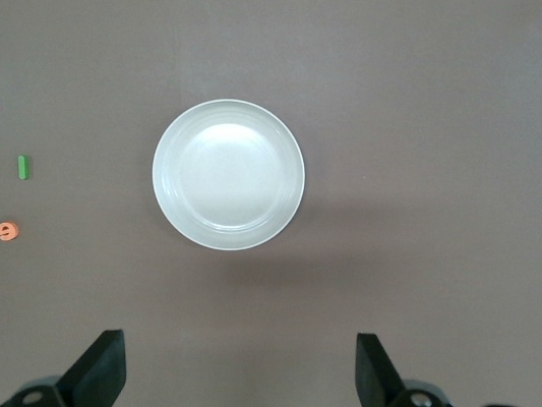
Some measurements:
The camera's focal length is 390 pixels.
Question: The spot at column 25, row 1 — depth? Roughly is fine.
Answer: 0.50 metres.

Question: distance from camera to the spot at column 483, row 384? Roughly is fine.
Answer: 0.59 metres.

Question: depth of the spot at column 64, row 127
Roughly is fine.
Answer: 0.53 metres.

